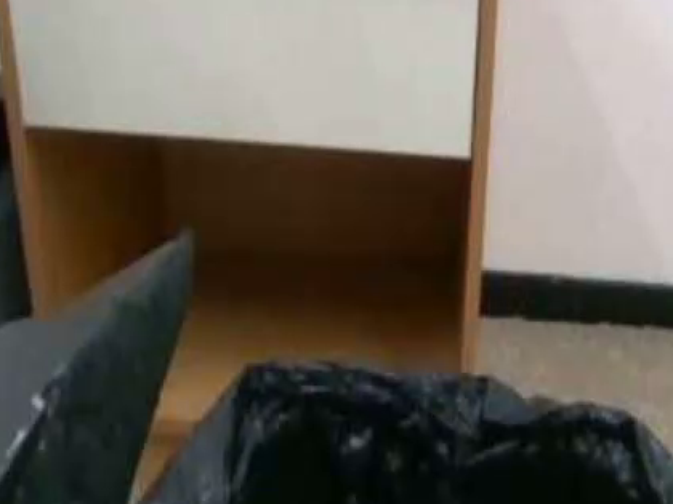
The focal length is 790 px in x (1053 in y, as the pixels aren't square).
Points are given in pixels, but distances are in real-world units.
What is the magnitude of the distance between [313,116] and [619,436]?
0.351 meters

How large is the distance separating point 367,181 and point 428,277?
120 millimetres

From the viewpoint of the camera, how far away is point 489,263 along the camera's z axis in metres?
1.014

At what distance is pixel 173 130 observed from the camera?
2.152ft

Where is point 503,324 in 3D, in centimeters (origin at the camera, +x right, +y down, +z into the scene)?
(22.1, 7.1, 100.8)

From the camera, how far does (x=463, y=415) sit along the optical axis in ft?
1.281

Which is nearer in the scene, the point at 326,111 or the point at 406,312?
the point at 326,111

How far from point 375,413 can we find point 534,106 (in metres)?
0.620

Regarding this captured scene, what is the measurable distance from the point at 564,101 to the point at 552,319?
0.219 metres

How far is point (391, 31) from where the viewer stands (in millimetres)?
603

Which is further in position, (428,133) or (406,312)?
(406,312)

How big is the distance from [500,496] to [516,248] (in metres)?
0.636

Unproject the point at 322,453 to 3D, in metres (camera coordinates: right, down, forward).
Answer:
(-0.006, 0.076, 0.392)

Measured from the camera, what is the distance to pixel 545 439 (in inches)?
14.74

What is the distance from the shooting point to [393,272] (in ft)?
3.093

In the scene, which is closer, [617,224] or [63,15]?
[63,15]

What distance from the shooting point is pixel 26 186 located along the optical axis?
690 millimetres

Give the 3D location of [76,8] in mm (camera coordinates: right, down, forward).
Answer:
(-197, -140, 633)

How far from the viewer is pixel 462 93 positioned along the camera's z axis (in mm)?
613

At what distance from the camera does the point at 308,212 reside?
997mm

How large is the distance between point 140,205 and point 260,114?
1.098 ft
